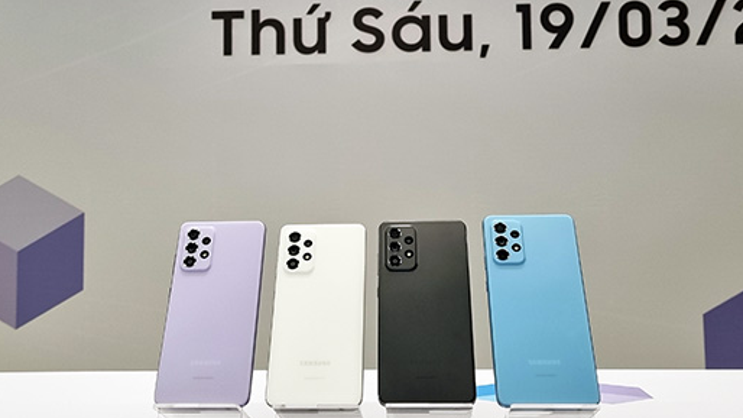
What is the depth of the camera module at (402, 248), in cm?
74.0
